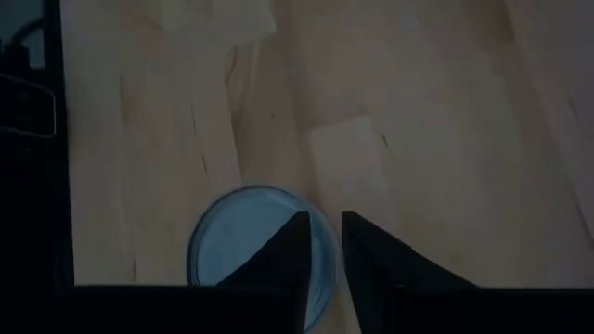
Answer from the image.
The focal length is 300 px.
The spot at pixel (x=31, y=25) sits 27.5 cm from the camera.
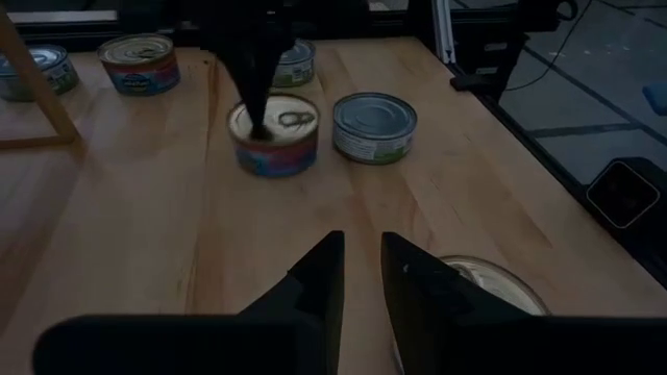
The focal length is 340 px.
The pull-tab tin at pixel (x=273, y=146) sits 28.9 cm from the camera.
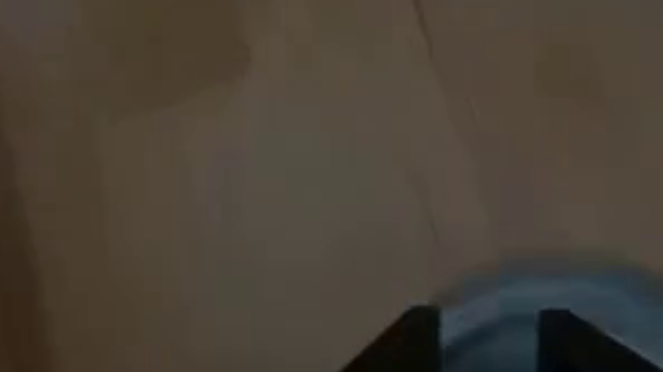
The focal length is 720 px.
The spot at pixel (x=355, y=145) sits 18.6 cm from the camera.
